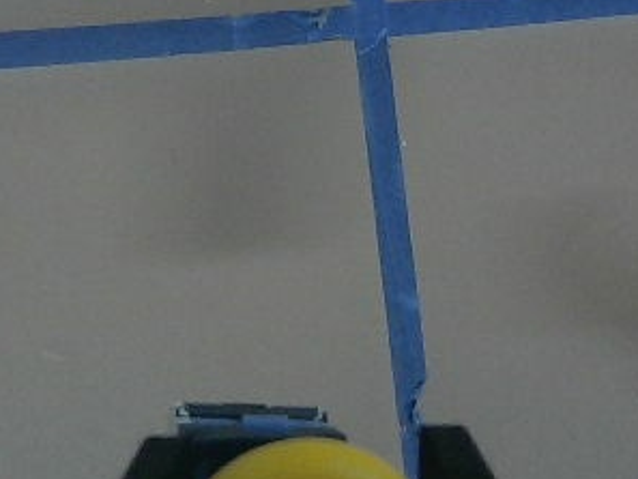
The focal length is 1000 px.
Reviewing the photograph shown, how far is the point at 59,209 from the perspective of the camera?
0.266 m

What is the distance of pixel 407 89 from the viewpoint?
0.951ft

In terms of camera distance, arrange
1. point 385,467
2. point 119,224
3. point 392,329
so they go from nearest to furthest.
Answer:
point 385,467 < point 119,224 < point 392,329

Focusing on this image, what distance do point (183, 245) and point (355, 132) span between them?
59mm

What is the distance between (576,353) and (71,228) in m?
0.151

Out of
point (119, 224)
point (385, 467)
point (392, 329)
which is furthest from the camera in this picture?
point (392, 329)

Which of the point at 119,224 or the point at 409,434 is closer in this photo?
the point at 119,224

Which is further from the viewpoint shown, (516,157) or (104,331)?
(516,157)

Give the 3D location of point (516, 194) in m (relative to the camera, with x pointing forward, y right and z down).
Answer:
(0.300, 0.058, -0.014)

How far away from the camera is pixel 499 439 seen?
0.302 m

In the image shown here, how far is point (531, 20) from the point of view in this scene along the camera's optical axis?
0.299m

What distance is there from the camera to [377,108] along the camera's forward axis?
288 mm

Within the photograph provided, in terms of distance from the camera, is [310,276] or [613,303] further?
[613,303]

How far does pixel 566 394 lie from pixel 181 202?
0.126 metres

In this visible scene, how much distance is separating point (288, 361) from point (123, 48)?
9.9 centimetres

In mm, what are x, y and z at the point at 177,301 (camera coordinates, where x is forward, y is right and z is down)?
(276, -39, 17)

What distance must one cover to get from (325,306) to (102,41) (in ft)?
0.318

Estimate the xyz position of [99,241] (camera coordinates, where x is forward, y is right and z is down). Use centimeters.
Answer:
(26.9, -5.9, 0.1)

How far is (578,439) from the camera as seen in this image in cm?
30.8

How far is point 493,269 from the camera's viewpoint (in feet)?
0.981

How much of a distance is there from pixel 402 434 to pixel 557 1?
0.135 meters

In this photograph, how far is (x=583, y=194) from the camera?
0.305 meters

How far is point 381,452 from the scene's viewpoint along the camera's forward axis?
29.2 cm
